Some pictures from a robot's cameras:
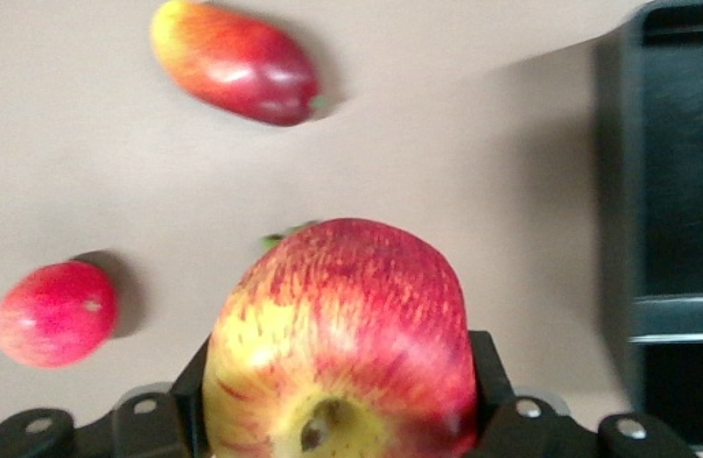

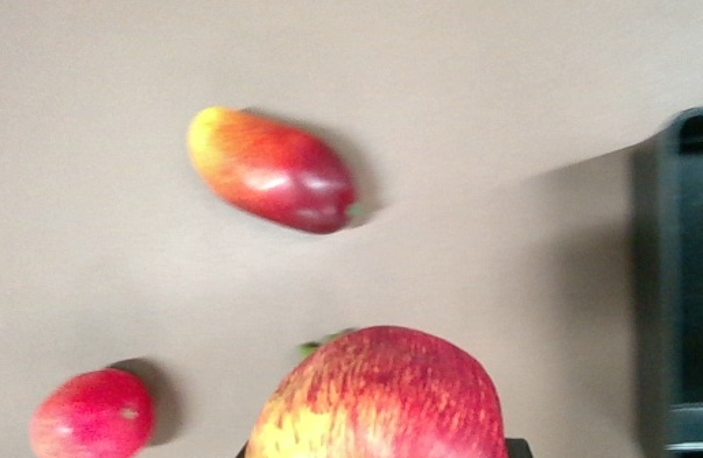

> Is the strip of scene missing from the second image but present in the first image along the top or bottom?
bottom
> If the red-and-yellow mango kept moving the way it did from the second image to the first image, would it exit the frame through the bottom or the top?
the top
